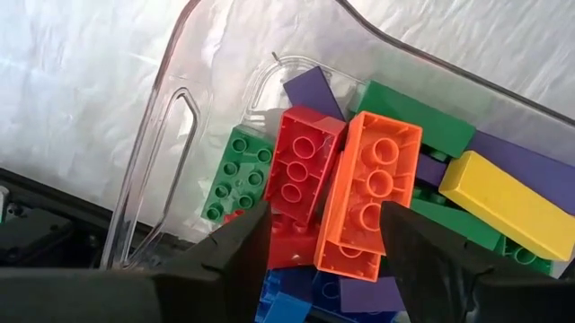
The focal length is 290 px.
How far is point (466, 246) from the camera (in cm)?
6.8
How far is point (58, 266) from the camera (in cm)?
18.0
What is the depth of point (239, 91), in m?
0.192
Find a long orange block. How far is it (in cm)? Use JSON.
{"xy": [375, 178], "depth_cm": 13.8}
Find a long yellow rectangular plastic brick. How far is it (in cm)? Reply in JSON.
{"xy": [478, 185], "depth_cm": 15.2}
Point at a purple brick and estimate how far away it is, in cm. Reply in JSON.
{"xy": [308, 90], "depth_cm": 17.2}
